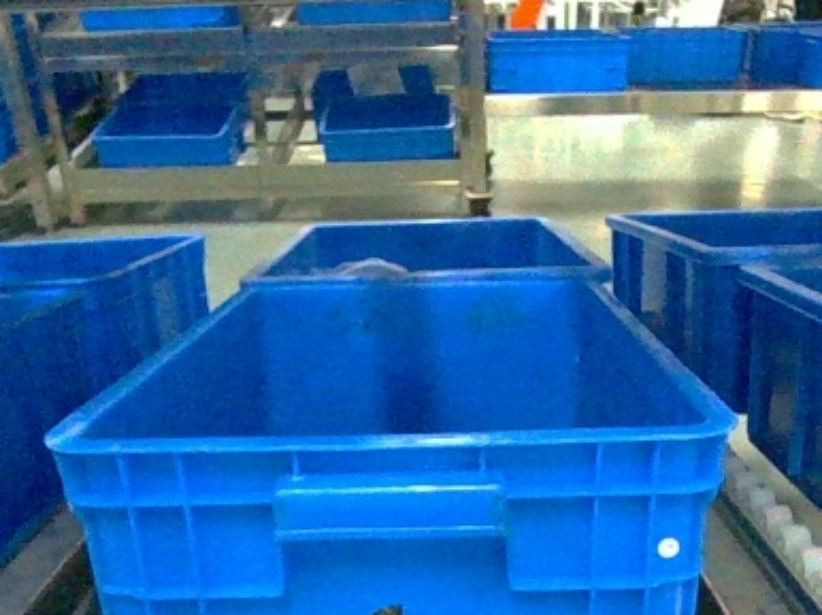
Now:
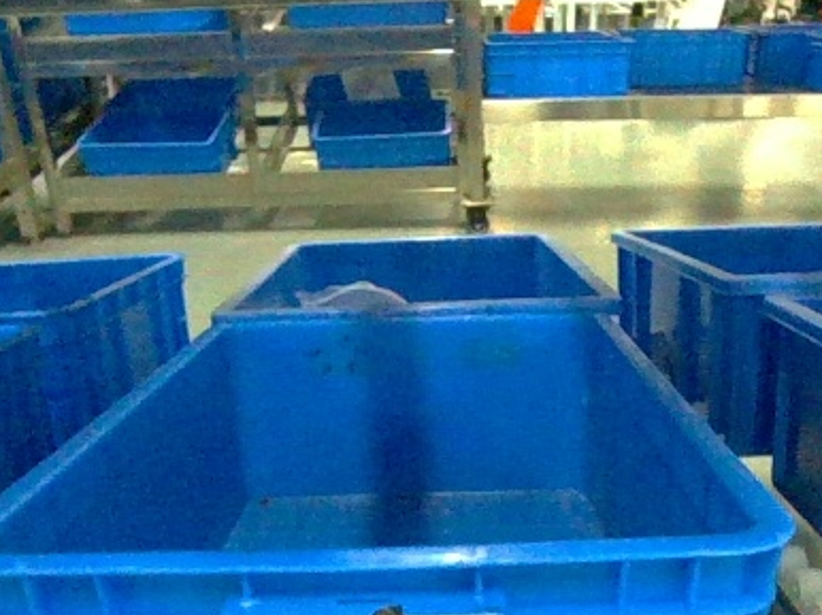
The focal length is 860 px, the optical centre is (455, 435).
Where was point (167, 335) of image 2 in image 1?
[190, 307]
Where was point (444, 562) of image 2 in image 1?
[454, 443]
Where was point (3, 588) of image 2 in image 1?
[99, 467]
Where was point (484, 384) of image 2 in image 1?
[486, 344]
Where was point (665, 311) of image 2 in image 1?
[655, 288]
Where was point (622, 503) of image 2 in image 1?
hidden
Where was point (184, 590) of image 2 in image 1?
[245, 467]
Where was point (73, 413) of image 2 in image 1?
[111, 373]
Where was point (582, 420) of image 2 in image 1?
[575, 377]
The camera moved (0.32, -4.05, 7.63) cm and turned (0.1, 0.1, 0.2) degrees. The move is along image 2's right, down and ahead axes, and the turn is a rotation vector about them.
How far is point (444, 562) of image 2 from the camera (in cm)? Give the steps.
Match in image 1: (454, 443)
Lens distortion: small
Corrected for the turn = (454, 443) rotated by (-0.1, -0.1, -0.2) degrees = (453, 445)
Disparity in y = 445 − 562 = -117 px
Pixels from centre = 445 − 435 = 10 px
Depth = (focal length × move down − pixels from centre × move ahead) / disparity = (860 × (-4.05) − 10 × 7.63) / (-117) = (-3483 − 76.3) / (-117) = -3559.3 / (-117) = 30.4 cm
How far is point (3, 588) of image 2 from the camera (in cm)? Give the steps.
Match in image 1: (99, 467)
Lens distortion: small
Corrected for the turn = (99, 467) rotated by (-0.1, -0.1, -0.2) degrees = (97, 470)
Disparity in y = 470 − 588 = -118 px
Pixels from centre = 470 − 435 = 35 px
Depth = (focal length × move down − pixels from centre × move ahead) / disparity = (860 × (-4.05) − 35 × 7.63) / (-118) = (-3483 − 267.05) / (-118) = -3750.05 / (-118) = 31.8 cm
